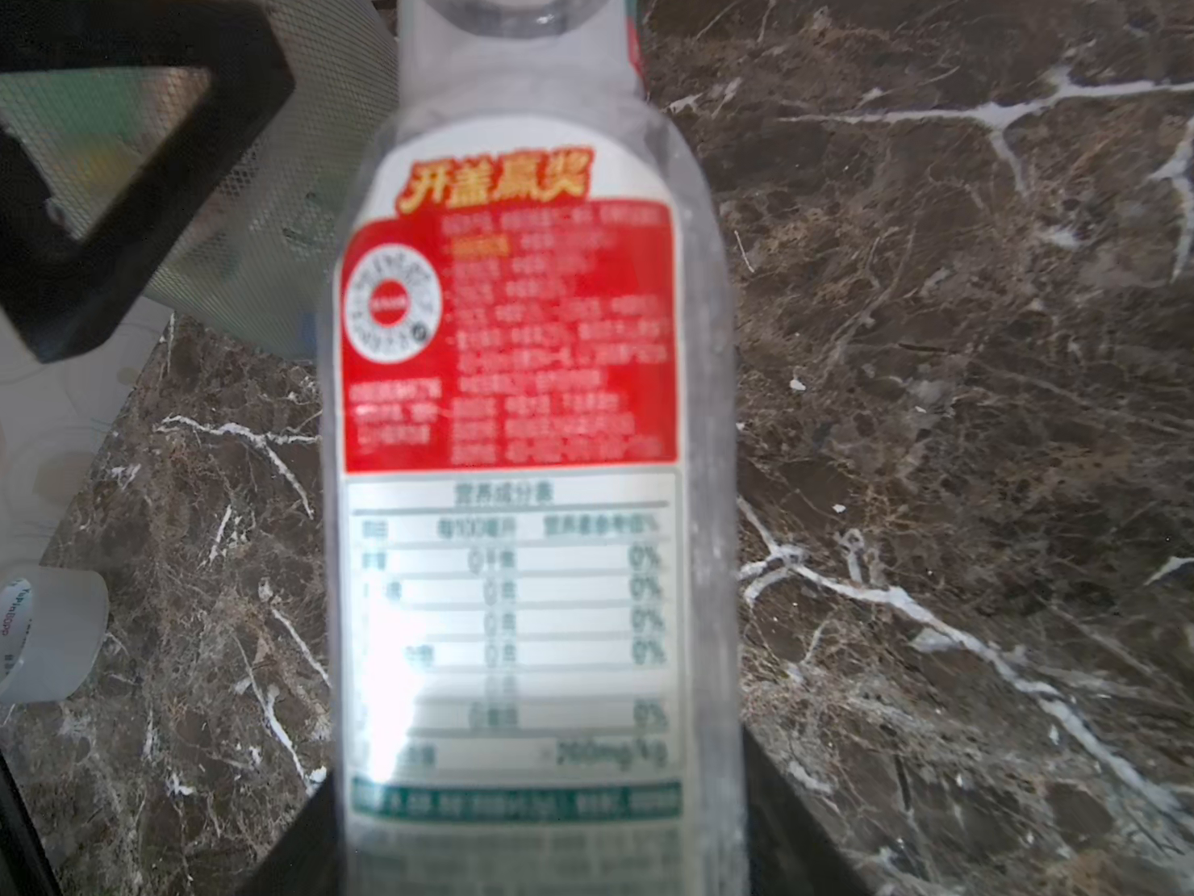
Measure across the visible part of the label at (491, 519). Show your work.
Actual size ≈ 4.0 cm
Endpoints: (340, 522), (685, 516)
Apparent size = sqrt((685 - 340)^2 + (522 - 516)^2) = 345 px
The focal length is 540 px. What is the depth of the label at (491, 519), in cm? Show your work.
Distance = focal length * actual size / apparent size = 540 * 4.0 / 345 = 6.3 cm
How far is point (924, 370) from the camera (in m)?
0.236
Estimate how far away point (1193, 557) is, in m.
0.184
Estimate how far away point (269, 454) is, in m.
0.409
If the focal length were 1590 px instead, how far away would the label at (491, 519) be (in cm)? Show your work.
Distance = focal length * actual size / apparent size = 1590 * 4.0 / 345 = 18.4 cm
